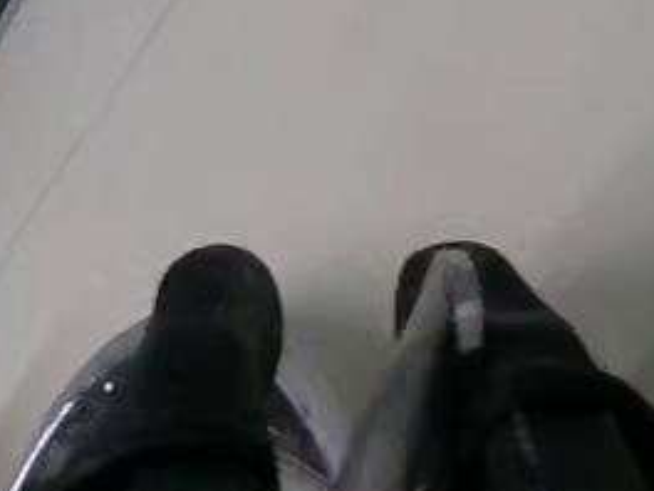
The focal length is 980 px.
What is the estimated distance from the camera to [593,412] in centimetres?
7.1

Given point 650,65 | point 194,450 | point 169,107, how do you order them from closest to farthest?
point 194,450
point 650,65
point 169,107

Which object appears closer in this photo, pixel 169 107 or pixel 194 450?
pixel 194 450

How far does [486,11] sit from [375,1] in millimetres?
35

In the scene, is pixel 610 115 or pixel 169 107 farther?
pixel 169 107

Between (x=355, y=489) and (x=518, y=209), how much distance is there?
0.066 metres

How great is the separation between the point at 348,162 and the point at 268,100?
0.139 feet

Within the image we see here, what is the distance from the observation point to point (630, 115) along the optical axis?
0.415 ft

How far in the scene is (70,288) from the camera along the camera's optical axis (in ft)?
0.891

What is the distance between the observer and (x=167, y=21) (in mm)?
276

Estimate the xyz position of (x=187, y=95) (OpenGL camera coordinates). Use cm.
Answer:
(-3.5, 3.8, -24.7)

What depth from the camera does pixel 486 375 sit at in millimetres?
73

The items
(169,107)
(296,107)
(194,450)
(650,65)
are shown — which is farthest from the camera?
(169,107)

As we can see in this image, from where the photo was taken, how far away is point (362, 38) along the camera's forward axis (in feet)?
0.608

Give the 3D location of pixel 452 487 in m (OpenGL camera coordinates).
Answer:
(0.009, -0.017, -0.072)

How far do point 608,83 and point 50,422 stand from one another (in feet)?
0.390

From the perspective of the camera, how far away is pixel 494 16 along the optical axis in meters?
0.155

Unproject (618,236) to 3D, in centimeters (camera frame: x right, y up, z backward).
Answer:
(3.5, 0.1, -12.1)

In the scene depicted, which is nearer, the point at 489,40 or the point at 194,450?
the point at 194,450

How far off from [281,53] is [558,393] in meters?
0.153

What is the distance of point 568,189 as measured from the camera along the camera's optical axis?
130mm

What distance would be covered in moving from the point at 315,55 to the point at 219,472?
0.145 metres

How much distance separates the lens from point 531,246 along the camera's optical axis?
132 mm
